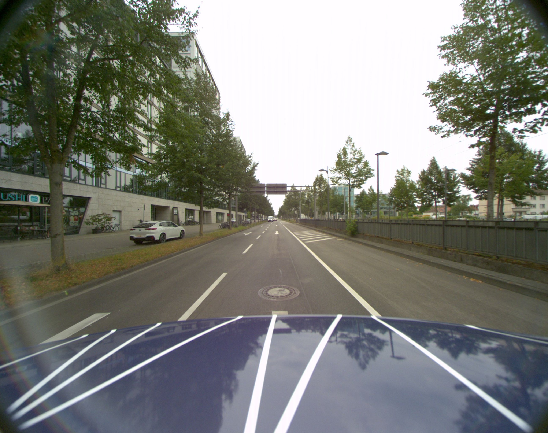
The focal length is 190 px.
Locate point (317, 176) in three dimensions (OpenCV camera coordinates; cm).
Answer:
(559, -556, 2533)

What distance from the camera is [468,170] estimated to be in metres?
26.3

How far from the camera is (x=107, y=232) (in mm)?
20120

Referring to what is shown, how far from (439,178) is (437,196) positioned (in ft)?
13.6

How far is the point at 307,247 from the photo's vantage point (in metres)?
10.3

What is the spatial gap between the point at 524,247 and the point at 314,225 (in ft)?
74.0

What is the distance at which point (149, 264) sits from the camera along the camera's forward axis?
275 inches

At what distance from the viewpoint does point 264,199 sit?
63422 mm

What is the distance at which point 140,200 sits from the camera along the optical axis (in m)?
26.8

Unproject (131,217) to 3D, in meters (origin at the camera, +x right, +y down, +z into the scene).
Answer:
(-18.73, -0.09, 25.13)

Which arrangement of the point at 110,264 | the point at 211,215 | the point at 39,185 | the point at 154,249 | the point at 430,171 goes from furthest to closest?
the point at 211,215, the point at 430,171, the point at 39,185, the point at 154,249, the point at 110,264

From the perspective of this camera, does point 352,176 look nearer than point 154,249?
No

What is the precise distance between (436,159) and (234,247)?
4054 centimetres

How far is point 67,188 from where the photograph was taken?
17454 mm

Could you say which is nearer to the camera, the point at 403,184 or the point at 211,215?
the point at 403,184

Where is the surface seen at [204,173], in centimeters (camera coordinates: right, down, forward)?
(-473, -300, 1294)

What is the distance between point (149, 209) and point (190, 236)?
47.0 feet

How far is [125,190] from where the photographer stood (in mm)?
24310

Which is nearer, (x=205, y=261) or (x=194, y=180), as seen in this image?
(x=205, y=261)

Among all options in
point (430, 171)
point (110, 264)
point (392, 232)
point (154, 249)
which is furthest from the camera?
point (430, 171)

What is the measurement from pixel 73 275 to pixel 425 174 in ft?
144

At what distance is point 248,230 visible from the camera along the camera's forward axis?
2766 cm

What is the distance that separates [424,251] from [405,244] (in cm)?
145
